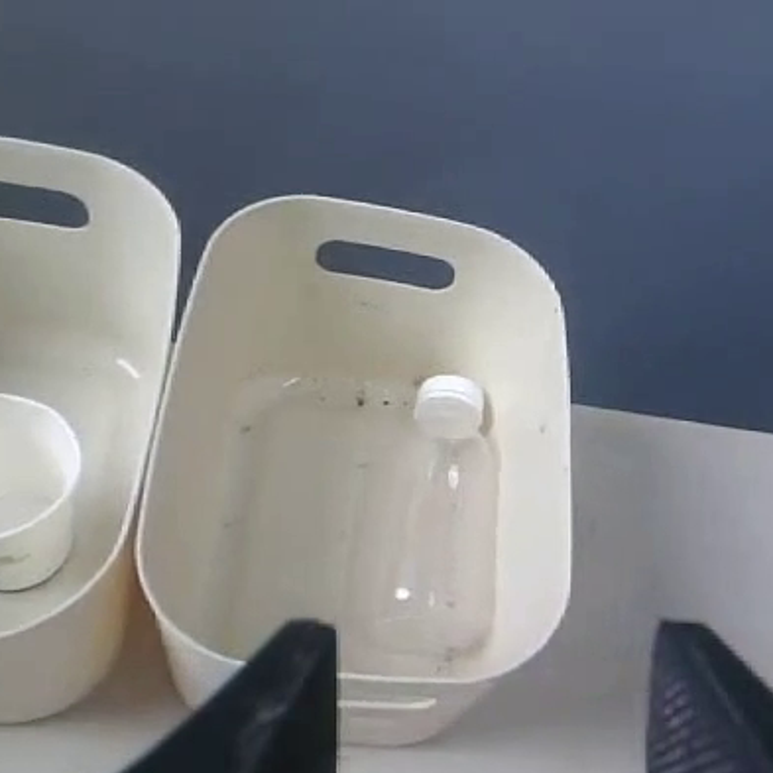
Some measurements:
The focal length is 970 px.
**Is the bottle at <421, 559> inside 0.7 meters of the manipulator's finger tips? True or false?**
True

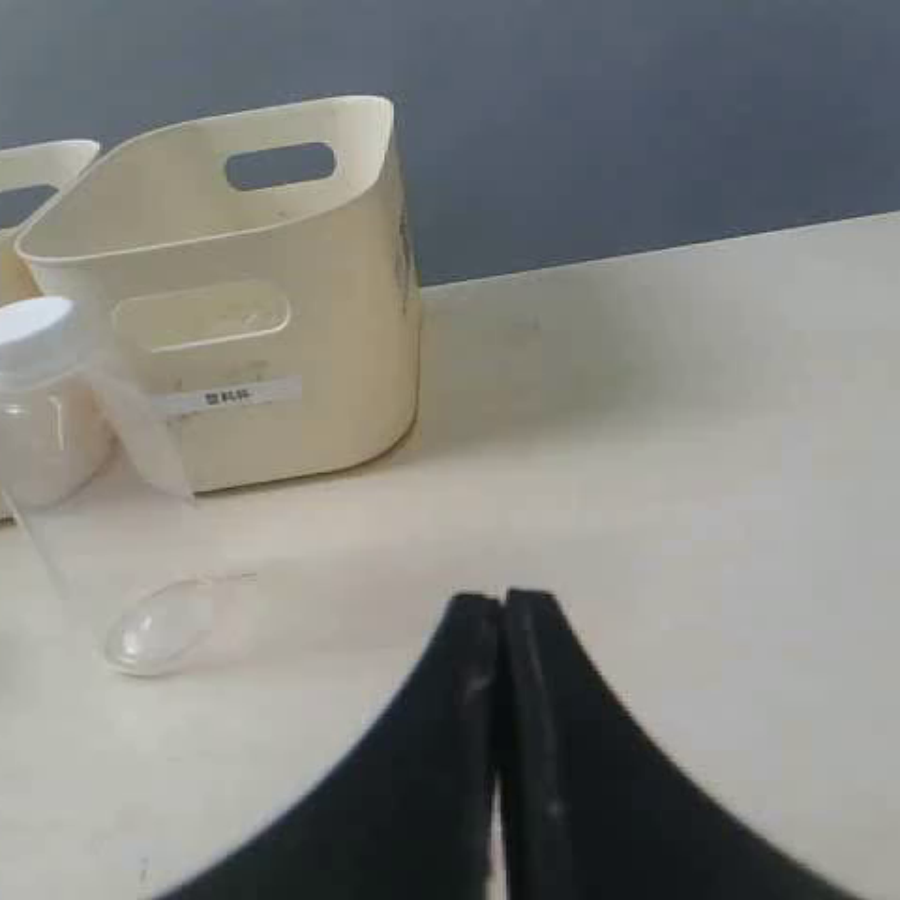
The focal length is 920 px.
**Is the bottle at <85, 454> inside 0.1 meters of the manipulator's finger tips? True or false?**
False

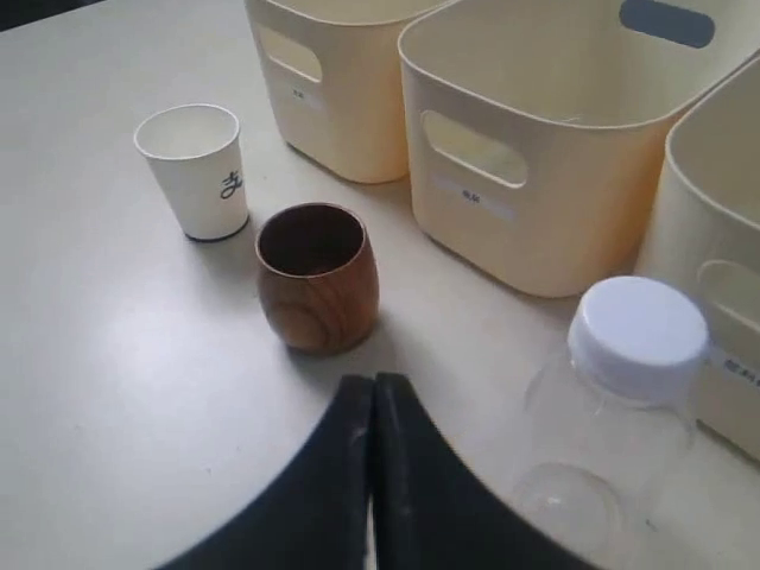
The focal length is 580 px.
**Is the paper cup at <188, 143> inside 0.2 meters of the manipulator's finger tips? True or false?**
False

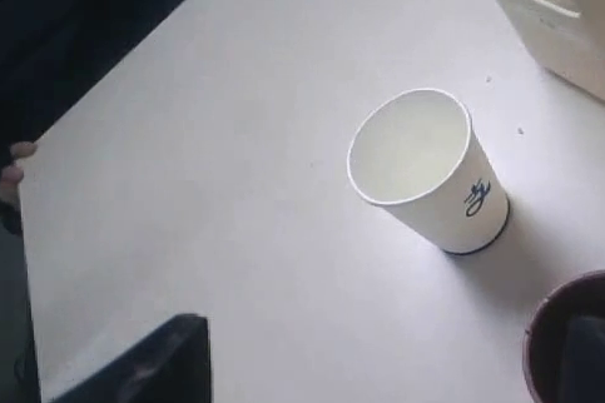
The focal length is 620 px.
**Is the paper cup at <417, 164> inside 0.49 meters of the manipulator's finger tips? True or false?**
True

